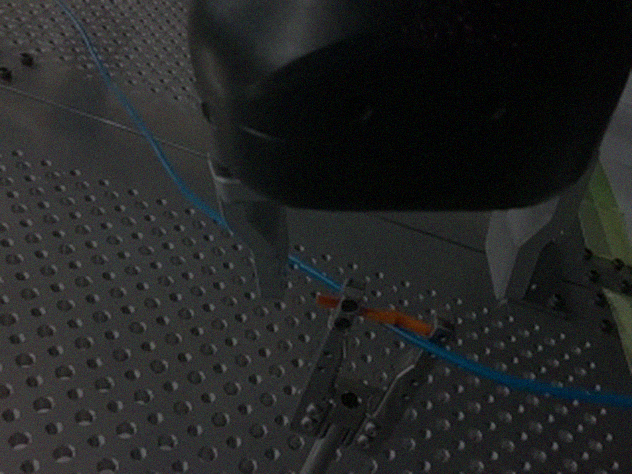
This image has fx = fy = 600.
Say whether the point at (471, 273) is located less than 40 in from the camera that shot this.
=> Yes.
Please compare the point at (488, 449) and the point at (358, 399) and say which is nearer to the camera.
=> It looks like the point at (358, 399) is nearer.
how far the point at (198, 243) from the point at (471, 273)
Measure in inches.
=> Best guess: 8.0 in.
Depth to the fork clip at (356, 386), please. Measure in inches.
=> Approximately 7.4 in.
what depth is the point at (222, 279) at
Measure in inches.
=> Around 14.9 in.
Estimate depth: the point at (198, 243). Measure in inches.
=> That's 15.7 in.
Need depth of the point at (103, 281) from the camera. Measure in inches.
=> Around 13.9 in.
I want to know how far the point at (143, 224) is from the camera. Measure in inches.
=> 15.7 in or so.
